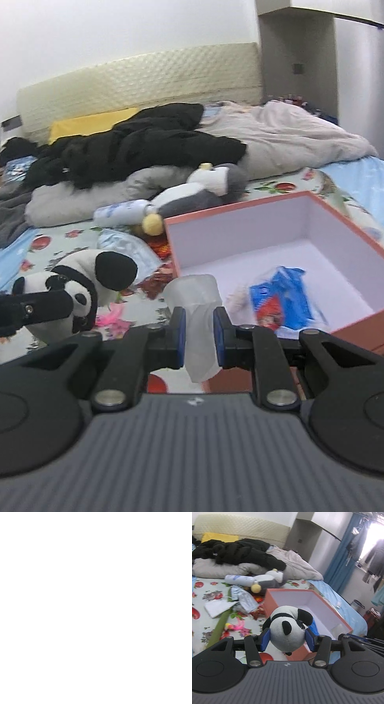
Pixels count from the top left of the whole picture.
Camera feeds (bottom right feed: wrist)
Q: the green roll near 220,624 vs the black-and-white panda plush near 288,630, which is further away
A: The green roll
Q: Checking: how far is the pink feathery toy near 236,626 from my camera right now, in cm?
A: 43.6 cm
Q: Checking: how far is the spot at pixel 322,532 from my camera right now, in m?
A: 1.771 m
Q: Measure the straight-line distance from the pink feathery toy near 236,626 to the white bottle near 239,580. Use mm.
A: 278 mm
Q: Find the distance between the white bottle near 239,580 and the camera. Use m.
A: 0.575 m
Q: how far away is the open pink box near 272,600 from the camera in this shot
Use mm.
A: 471 mm
